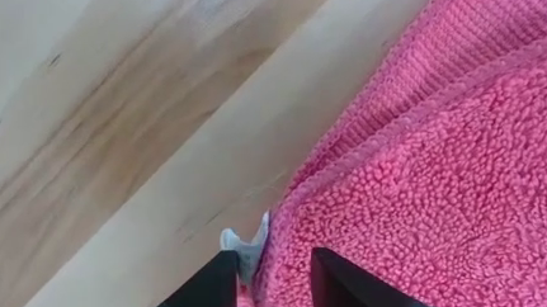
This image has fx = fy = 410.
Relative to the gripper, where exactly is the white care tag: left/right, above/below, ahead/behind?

left 6 millimeters, up 0 millimeters, forward 10 millimeters

